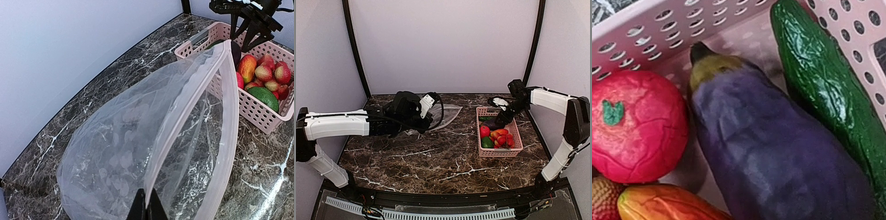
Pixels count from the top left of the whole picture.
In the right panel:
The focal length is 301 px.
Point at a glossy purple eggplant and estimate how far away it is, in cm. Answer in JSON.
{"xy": [777, 166], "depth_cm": 13.5}
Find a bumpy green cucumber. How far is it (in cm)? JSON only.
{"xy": [834, 95], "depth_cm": 16.8}
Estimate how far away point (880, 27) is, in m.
0.138
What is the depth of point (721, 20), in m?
0.179
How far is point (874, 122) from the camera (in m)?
0.168
